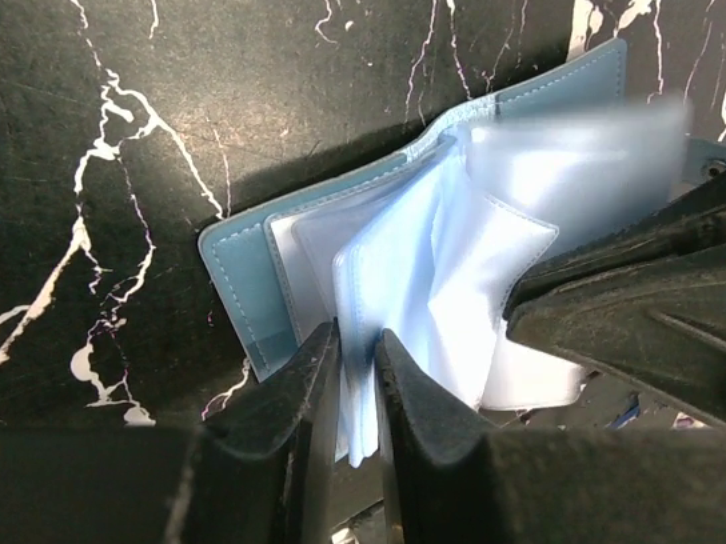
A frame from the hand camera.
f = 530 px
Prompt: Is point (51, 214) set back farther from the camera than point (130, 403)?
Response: no

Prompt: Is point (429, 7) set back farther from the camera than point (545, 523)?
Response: yes

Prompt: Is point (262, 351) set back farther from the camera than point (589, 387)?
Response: no

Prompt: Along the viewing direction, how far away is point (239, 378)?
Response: 15.1cm

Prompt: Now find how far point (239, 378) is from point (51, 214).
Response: 6.8cm

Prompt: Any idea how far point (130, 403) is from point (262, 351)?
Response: 3.7cm

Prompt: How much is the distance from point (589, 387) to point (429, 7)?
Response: 25.4cm

